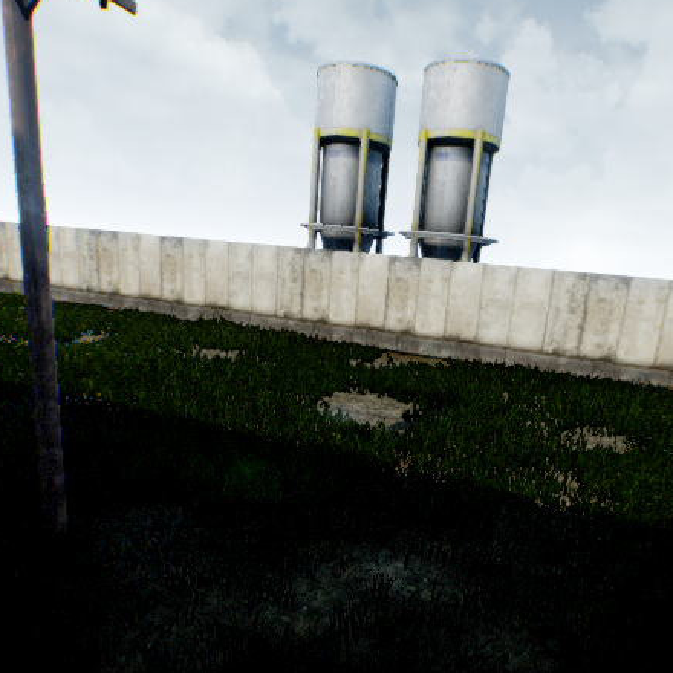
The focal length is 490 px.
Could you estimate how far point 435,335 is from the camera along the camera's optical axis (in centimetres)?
1862

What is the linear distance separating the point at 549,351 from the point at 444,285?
4.56 metres

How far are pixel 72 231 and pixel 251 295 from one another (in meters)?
10.3

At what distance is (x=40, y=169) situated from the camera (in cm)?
505

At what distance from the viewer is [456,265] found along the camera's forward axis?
59.1ft

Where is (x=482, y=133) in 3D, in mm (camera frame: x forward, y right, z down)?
(22834, 6778, -9274)

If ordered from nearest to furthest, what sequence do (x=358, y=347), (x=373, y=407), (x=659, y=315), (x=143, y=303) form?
(x=373, y=407)
(x=659, y=315)
(x=358, y=347)
(x=143, y=303)

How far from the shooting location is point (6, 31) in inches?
190

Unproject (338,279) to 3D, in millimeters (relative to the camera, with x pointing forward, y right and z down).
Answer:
(20107, 149, -2251)

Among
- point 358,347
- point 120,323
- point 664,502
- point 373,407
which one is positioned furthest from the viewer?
point 120,323

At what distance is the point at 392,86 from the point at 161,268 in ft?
47.9

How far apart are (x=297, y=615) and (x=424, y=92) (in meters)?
24.7

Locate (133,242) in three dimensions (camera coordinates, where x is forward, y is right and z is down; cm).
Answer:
(2436, -921, -422)

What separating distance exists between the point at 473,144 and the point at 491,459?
1909 centimetres

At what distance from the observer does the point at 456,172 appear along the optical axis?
23.7 metres

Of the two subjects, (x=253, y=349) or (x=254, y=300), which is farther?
(x=254, y=300)

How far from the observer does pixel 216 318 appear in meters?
22.6

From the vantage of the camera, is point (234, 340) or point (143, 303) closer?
point (234, 340)

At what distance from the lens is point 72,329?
1891 cm

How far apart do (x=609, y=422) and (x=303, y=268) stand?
1341 centimetres

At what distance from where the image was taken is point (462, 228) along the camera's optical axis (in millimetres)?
24059

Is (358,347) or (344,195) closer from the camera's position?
(358,347)

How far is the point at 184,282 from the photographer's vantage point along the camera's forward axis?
76.8 ft
